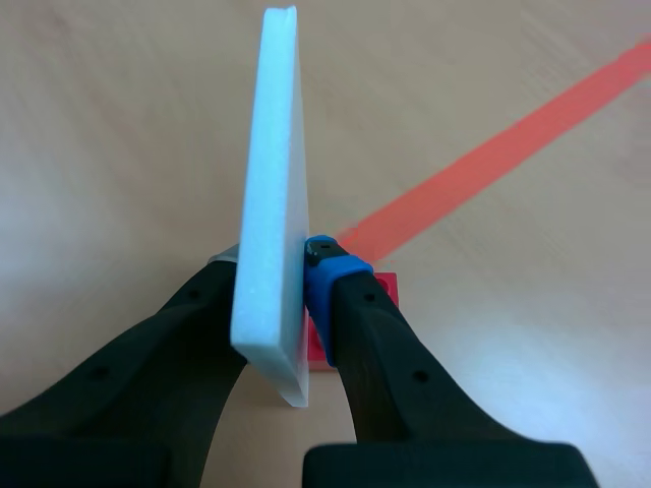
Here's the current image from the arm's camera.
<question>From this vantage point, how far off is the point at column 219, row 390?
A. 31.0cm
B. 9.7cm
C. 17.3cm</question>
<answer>B</answer>
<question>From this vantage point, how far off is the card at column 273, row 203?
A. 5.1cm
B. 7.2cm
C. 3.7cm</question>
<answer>B</answer>
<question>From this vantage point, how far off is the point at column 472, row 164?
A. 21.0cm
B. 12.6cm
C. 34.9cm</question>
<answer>A</answer>
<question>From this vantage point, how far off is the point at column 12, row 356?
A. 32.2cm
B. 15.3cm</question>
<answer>B</answer>
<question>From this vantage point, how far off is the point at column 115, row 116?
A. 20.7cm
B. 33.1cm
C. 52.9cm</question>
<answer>A</answer>
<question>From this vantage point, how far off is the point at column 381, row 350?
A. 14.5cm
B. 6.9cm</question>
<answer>B</answer>
